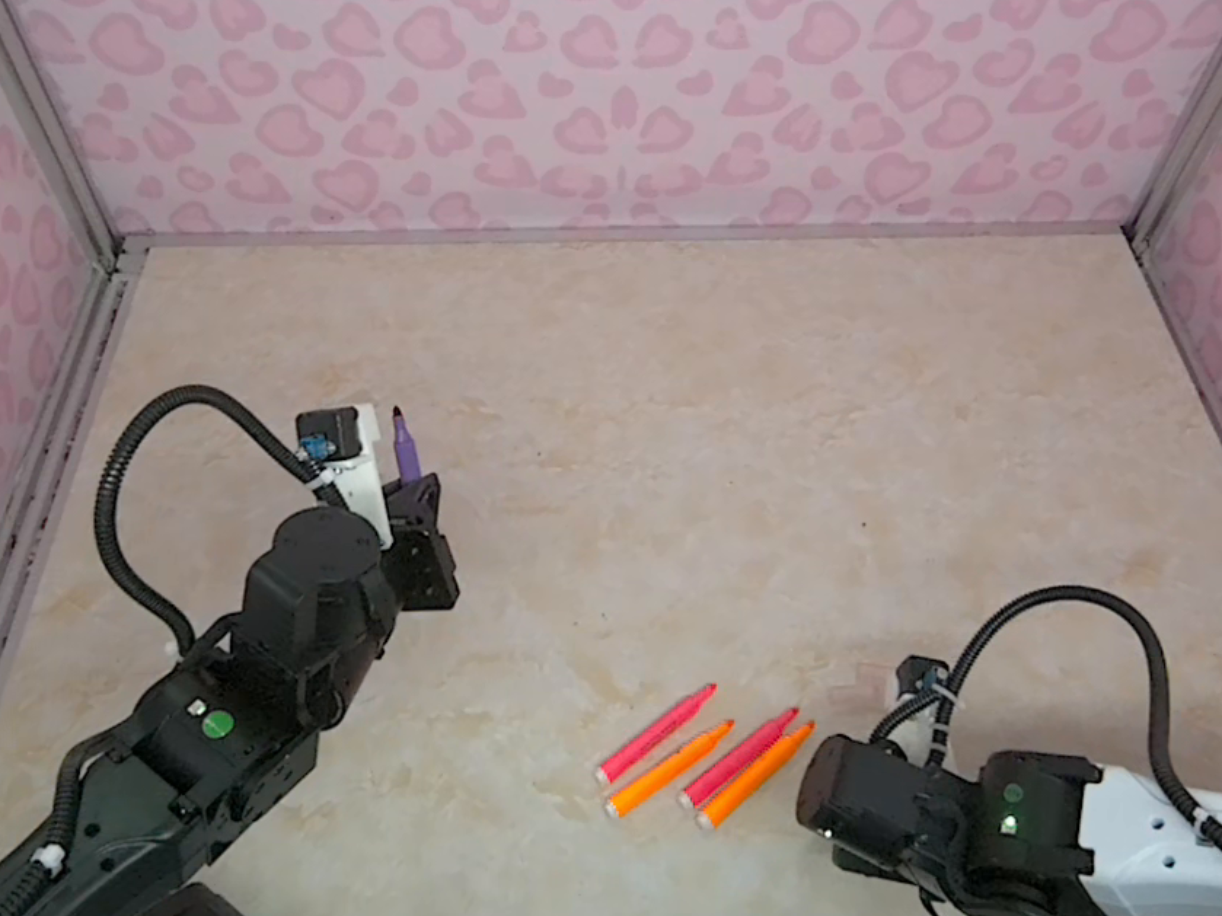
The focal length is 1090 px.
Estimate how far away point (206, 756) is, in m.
0.541
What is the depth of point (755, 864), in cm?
82.0
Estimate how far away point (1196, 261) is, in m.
1.195
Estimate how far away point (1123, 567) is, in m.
0.968
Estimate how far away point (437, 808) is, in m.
0.842
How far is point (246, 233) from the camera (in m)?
1.263
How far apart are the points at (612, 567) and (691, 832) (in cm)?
23.2
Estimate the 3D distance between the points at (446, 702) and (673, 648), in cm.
19.6
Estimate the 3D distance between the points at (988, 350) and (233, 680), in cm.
83.1
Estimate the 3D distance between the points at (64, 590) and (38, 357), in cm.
29.6
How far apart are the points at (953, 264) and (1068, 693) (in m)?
0.490
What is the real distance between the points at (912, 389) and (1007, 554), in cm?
19.1
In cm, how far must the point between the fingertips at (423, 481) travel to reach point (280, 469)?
16.1
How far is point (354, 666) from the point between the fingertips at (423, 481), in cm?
18.3
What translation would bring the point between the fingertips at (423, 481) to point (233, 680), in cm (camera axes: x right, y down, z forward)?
-7.9, 8.4, -18.4
